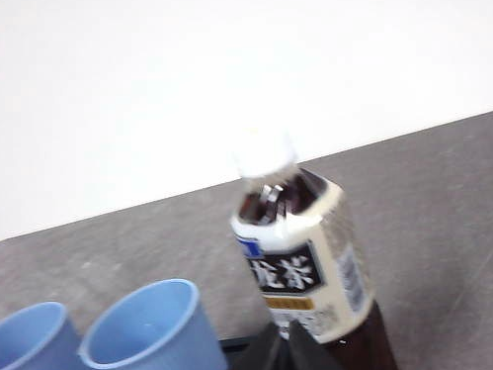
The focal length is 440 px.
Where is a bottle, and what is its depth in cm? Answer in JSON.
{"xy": [291, 225], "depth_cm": 20.6}
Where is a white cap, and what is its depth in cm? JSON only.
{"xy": [264, 148], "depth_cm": 20.9}
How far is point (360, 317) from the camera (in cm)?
24.1
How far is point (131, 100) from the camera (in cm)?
74.1
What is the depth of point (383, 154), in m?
0.67
